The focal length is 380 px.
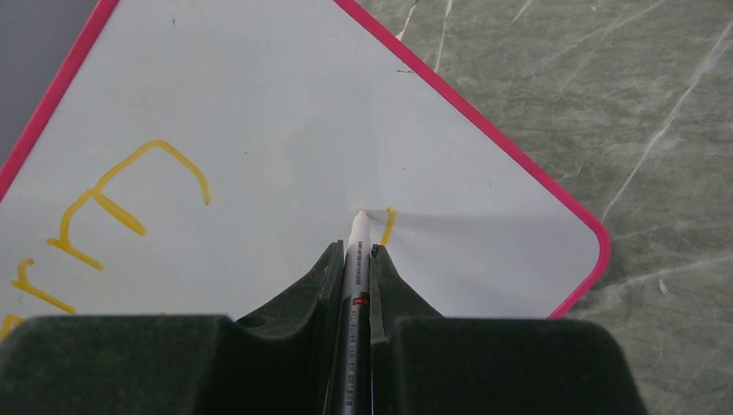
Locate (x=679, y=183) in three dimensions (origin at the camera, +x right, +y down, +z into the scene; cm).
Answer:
(21.5, -1.5, 26.0)

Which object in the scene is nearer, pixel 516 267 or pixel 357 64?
pixel 357 64

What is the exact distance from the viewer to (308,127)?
178mm

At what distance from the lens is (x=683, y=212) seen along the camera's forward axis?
25.4 cm

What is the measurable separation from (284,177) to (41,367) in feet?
0.516

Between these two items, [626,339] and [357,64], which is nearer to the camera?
[357,64]

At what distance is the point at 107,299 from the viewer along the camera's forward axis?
0.193 m

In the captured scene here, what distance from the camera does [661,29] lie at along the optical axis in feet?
0.961

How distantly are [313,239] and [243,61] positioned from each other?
9.0 cm

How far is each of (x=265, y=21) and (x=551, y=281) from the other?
0.202m

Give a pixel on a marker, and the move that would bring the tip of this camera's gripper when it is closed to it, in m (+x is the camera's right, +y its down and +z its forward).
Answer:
(357, 235), offset (-0.001, -0.007, 0.000)

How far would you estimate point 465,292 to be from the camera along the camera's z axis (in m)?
0.212

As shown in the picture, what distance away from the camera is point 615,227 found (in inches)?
10.45

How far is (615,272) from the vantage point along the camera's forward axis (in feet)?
0.846

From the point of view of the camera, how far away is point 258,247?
19.3 centimetres

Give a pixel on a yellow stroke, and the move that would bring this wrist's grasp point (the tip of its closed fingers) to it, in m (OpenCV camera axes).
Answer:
(389, 226), offset (0.014, -0.008, 0.047)

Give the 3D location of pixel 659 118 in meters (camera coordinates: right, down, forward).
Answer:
(0.213, -0.065, 0.275)

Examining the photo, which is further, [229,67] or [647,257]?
[647,257]

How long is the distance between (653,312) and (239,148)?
0.275m
